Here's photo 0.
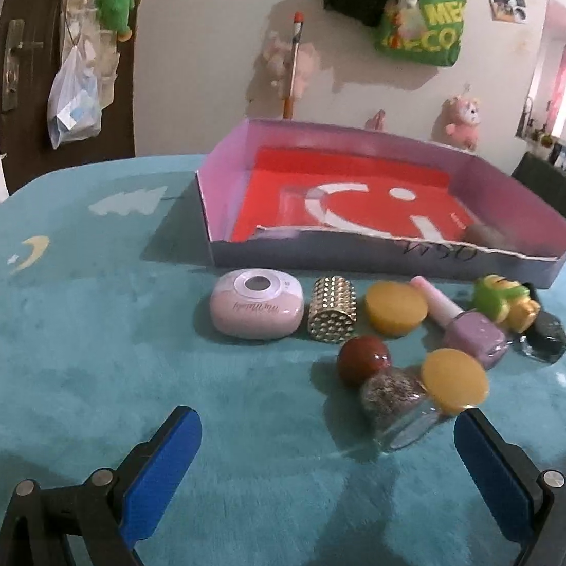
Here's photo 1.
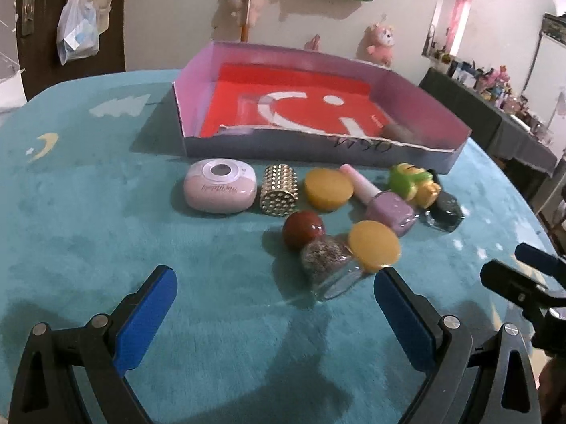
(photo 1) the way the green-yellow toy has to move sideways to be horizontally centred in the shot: left.
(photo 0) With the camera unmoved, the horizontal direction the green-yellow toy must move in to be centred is left.
